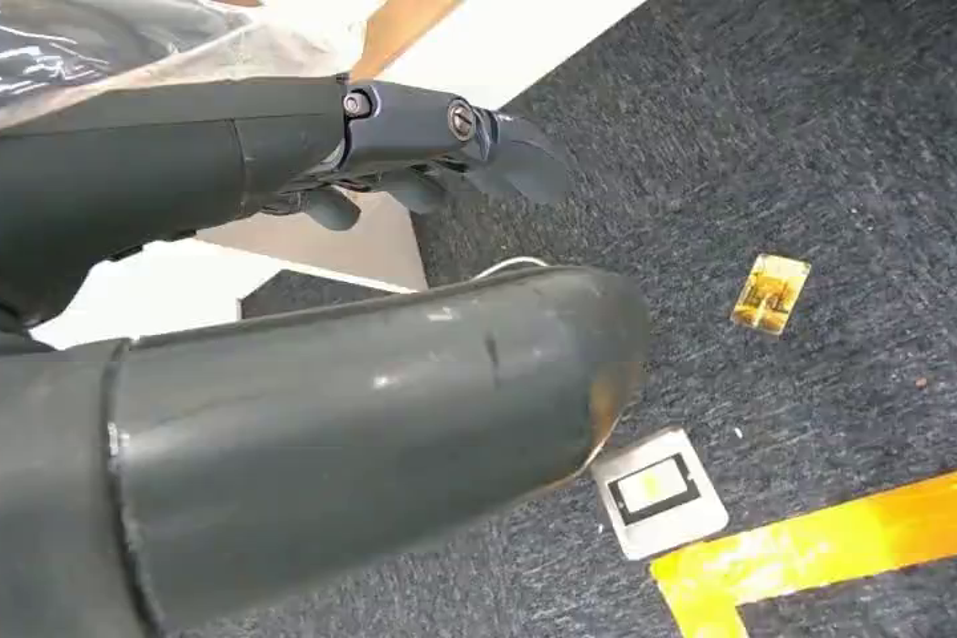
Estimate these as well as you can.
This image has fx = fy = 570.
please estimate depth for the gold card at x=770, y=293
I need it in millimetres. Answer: 615
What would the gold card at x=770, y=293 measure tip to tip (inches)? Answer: 3.3
